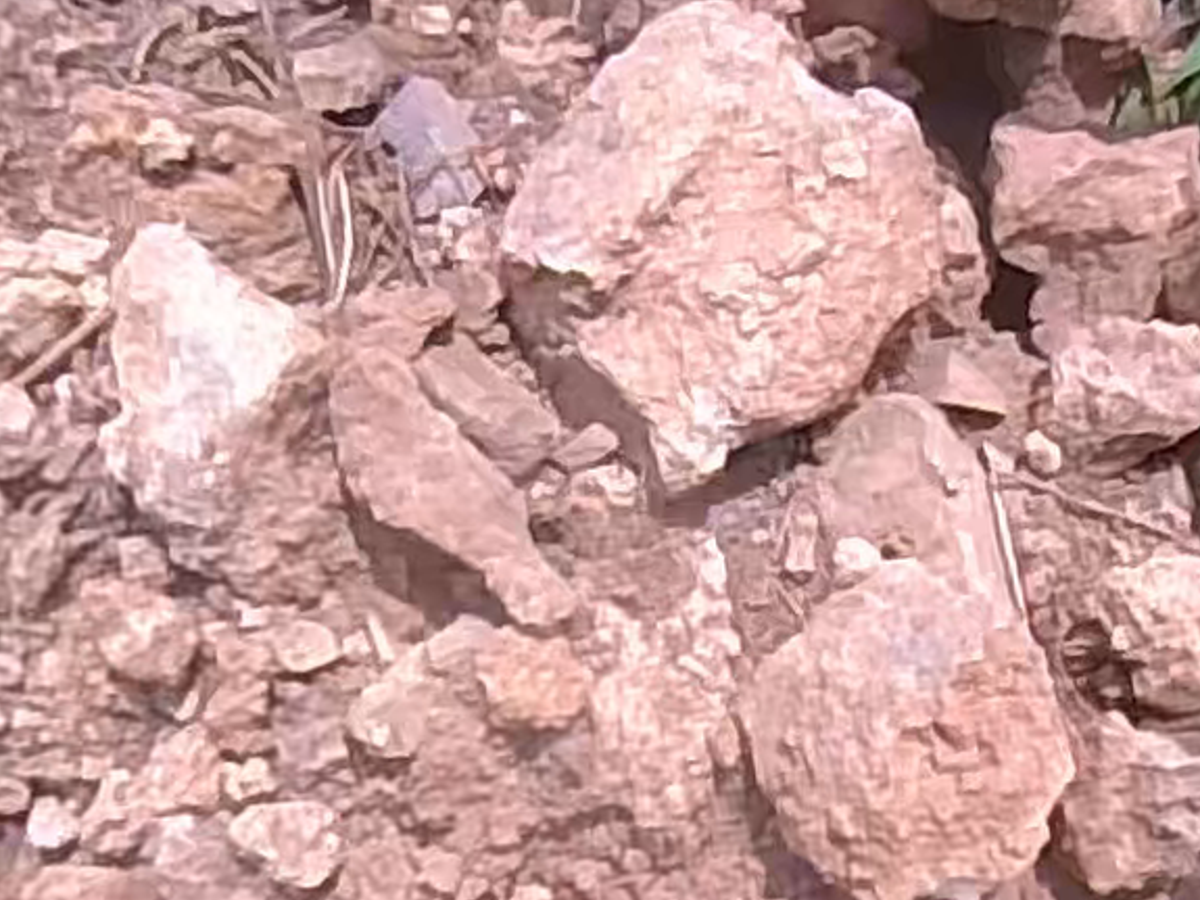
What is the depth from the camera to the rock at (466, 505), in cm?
43.2
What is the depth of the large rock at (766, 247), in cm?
45.7
